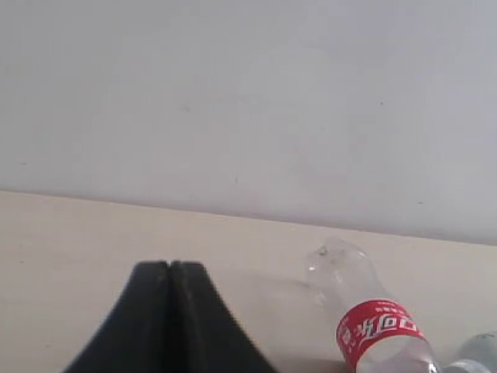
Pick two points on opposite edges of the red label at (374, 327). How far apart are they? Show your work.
Physical span ~ 5.8 cm
Opposite edges: (337, 343), (408, 314)
Span in pixels = sqrt((408 - 337)**2 + (343 - 314)**2) = 77 px
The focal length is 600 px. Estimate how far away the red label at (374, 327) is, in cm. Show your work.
Depth = focal length * physical span / span in pixels = 600 * 5.8 / 77 = 45.2 cm
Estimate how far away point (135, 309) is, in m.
0.09
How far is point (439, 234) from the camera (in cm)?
79.1
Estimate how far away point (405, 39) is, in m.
0.68
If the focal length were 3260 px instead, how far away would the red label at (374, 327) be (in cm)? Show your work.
Depth = focal length * physical span / span in pixels = 3260 * 5.8 / 77 = 245.6 cm
